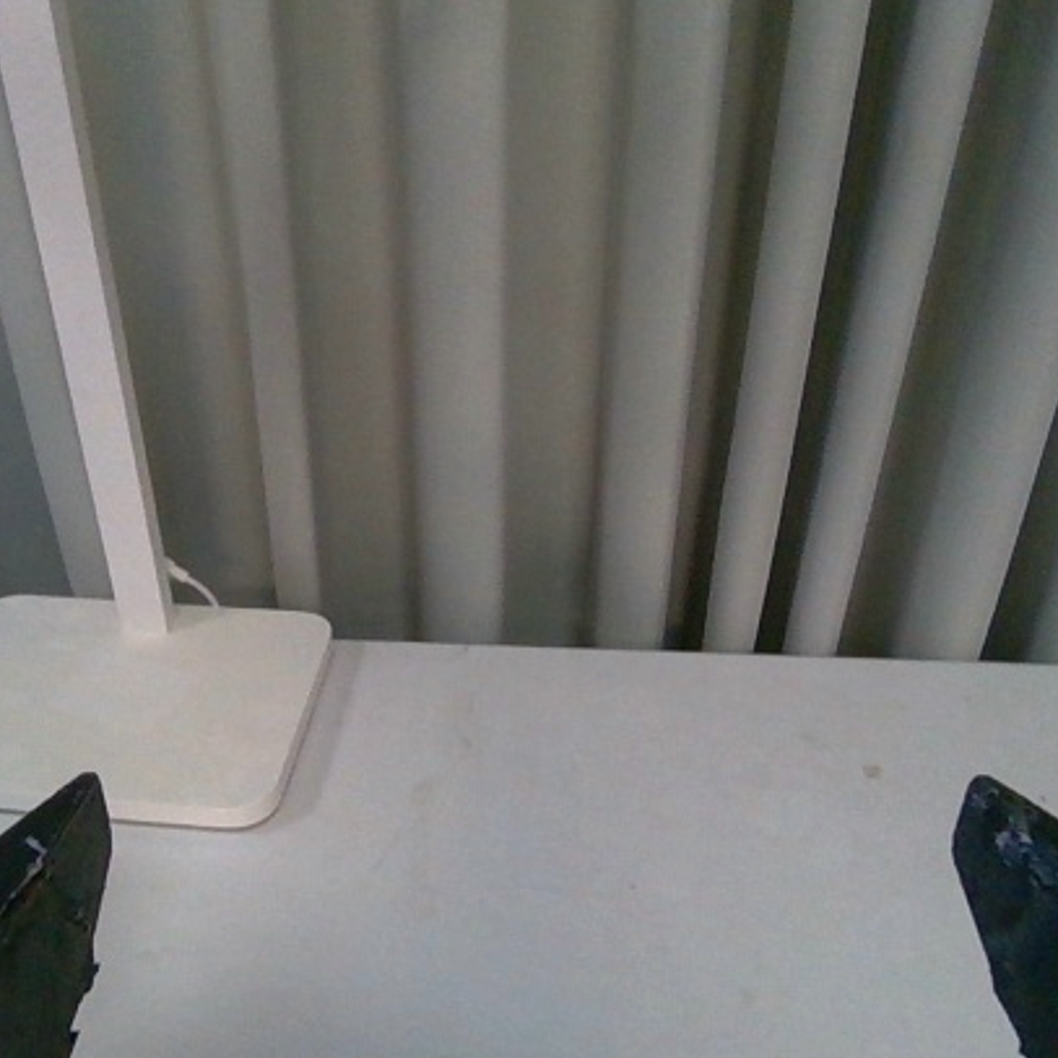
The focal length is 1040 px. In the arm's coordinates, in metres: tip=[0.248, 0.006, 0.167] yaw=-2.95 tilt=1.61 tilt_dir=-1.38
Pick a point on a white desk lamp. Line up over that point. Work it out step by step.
White desk lamp: at (102, 716)
Spot straight below the gripper: below the picture
Error right in the picture ≈ -0.176 m
Error up in the picture ≈ 0.343 m
Picture right, in the arm's axes = (cos(yaw), sin(yaw)) = (cos(-2.95), sin(-2.95)) = (-0.982, -0.190)
Picture up, in the arm's axes = (-sin(yaw), cos(yaw)) = (0.190, -0.982)
Move = error right * picture right + error up * picture up = -0.176 * (-0.982, -0.190) + 0.343 * (0.190, -0.982) = (0.238, -0.303) m
Target = tip + move = (0.248, 0.006) + (0.238, -0.303) = (0.486, -0.297) m
Length of the move = sqrt(0.238^2 + (-0.303)^2) = 0.385 m
Lined up before the move (within 0.02 m)? 0.385 >= 0.02, so no
